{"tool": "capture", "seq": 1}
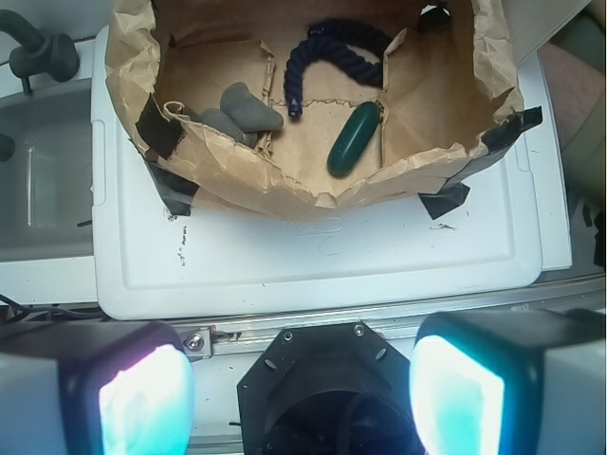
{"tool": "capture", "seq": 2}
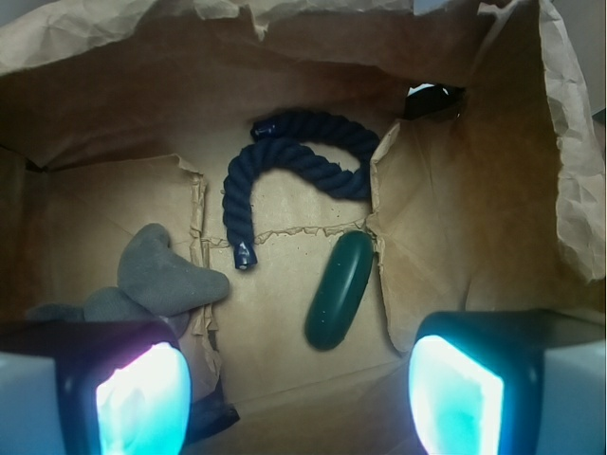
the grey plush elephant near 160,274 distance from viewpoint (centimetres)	15
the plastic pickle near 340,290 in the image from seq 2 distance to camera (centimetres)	17
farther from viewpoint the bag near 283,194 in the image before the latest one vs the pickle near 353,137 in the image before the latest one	pickle
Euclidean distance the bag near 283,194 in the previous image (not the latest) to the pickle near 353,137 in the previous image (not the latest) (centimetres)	14
